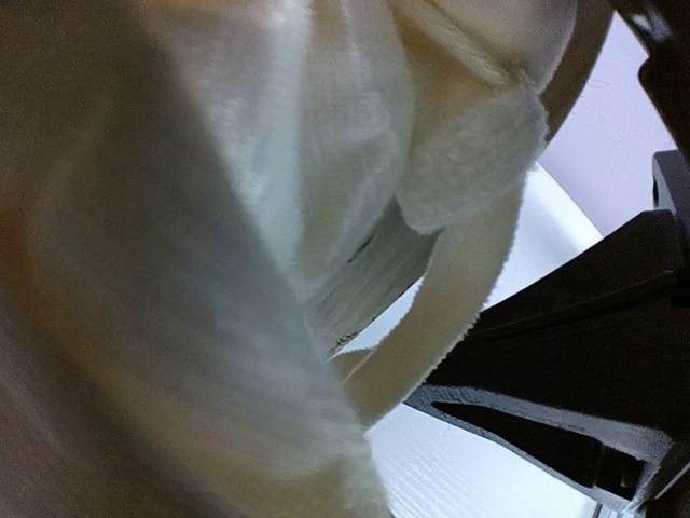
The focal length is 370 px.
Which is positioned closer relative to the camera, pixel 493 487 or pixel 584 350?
pixel 584 350

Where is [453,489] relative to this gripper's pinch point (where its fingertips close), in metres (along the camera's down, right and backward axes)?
(0.068, 0.061, -0.062)

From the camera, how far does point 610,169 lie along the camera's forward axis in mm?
387

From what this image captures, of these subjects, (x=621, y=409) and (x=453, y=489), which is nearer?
(x=621, y=409)

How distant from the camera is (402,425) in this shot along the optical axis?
6.59 inches

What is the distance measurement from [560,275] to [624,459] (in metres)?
0.049

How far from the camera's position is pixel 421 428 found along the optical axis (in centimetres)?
16.9

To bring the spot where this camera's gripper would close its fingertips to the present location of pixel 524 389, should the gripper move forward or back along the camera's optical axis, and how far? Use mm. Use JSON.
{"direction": "back", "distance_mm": 37}

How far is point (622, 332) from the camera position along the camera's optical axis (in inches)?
1.81

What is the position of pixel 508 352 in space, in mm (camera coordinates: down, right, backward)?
(20, 34, -65)

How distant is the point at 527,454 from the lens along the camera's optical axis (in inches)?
2.92

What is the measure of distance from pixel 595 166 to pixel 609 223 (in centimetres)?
8.4

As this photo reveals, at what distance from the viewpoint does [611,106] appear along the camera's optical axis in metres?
0.354

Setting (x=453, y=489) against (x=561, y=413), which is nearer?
(x=561, y=413)

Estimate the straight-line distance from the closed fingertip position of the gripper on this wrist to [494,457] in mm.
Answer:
136

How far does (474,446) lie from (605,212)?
0.416 m

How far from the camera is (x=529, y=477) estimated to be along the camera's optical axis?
17.1 centimetres

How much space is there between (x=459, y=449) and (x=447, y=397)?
124 mm

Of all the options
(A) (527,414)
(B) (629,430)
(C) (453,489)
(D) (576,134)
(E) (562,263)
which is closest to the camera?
(B) (629,430)

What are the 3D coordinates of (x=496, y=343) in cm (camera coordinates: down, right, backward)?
(1.9, 3.4, -7.0)

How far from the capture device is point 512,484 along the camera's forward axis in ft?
0.543

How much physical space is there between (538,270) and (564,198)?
0.185 m

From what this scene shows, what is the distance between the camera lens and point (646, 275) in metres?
0.047

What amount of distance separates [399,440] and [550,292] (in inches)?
5.07

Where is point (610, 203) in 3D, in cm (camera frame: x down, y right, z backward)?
(-6.8, 37.9, -40.3)

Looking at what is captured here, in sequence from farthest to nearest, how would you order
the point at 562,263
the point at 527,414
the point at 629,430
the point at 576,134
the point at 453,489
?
the point at 576,134 → the point at 562,263 → the point at 453,489 → the point at 527,414 → the point at 629,430

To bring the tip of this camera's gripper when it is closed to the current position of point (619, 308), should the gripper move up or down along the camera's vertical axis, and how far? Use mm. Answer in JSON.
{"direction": "up", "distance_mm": 43}
